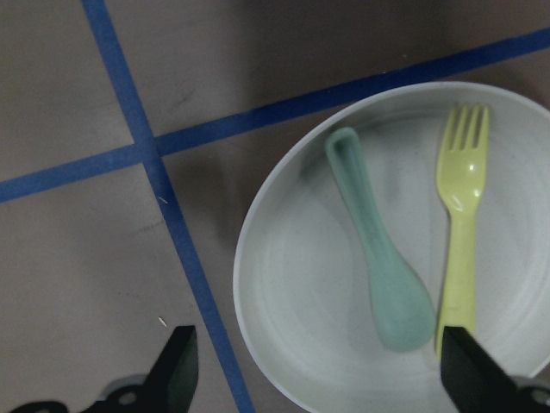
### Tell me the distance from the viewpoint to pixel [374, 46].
Depth: 20.5 centimetres.

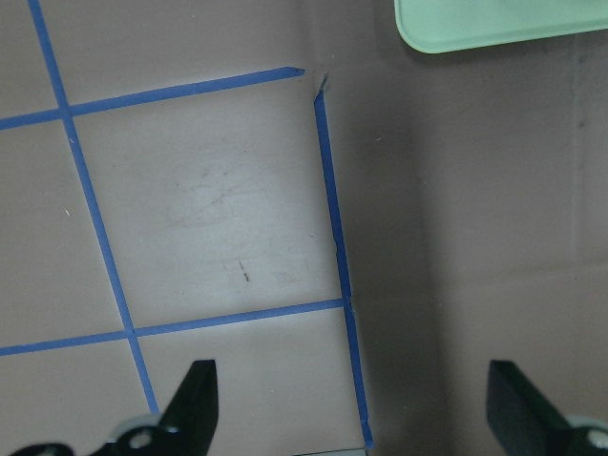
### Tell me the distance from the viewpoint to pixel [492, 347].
Depth: 50.8 centimetres.

